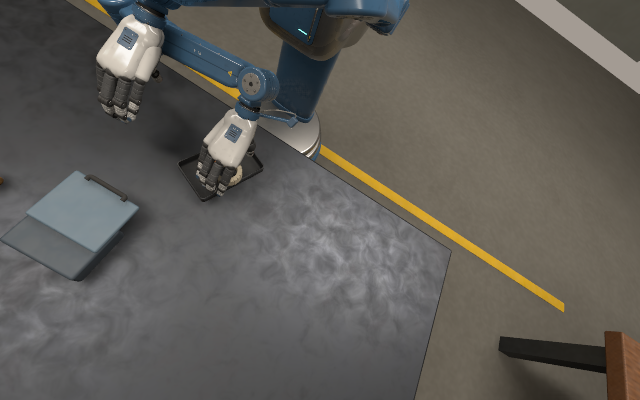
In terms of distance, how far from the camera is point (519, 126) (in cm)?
300.6

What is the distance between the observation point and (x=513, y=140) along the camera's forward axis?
2874mm

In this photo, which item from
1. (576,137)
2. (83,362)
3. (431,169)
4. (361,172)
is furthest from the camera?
(576,137)

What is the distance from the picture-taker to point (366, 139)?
2.23m

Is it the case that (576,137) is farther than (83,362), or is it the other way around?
(576,137)

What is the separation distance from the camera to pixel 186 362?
655 millimetres

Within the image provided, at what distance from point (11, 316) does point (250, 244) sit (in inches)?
20.86

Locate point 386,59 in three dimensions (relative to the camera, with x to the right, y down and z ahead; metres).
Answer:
(0.667, -1.410, 2.693)

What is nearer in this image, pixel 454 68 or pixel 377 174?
pixel 377 174

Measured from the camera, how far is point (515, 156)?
2.78 meters

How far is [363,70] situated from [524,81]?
2373mm

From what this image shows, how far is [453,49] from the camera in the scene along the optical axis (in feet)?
10.34

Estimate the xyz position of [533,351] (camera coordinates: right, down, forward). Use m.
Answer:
(1.353, 0.960, 1.701)

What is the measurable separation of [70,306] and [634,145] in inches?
233.11

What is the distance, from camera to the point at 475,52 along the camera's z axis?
10.778 feet

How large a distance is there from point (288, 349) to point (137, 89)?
0.75 m

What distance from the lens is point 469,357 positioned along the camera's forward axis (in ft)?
5.96

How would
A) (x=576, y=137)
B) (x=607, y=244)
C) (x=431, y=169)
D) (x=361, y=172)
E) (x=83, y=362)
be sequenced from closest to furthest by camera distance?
(x=83, y=362)
(x=361, y=172)
(x=431, y=169)
(x=607, y=244)
(x=576, y=137)

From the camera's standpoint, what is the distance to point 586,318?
2.28m

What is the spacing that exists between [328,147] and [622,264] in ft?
10.54

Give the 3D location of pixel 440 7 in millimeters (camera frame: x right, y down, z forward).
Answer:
(1533, -2449, 3414)

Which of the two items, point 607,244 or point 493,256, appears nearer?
point 493,256

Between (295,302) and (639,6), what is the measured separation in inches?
290.08
